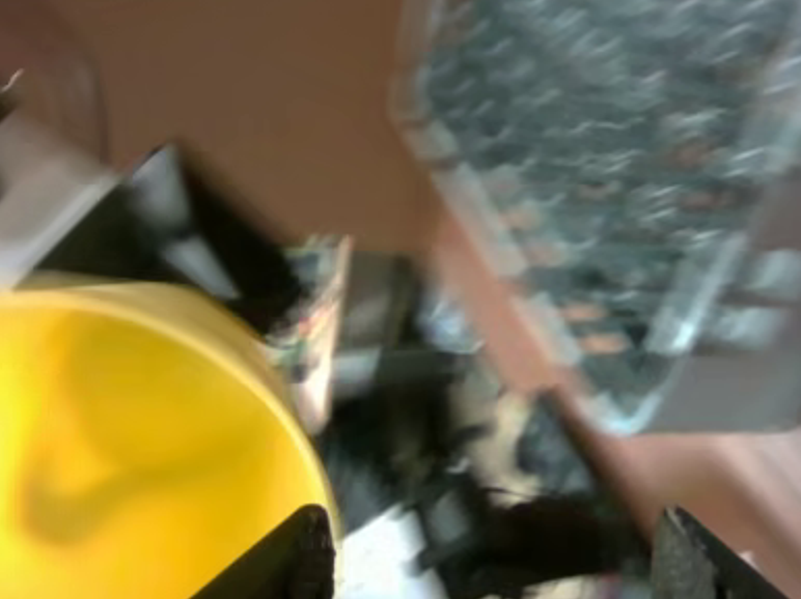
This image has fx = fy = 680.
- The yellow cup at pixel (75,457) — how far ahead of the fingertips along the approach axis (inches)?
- The yellow cup at pixel (75,457) is 1.1 inches ahead.
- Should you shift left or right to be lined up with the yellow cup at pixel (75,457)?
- Pretty sure it's left.
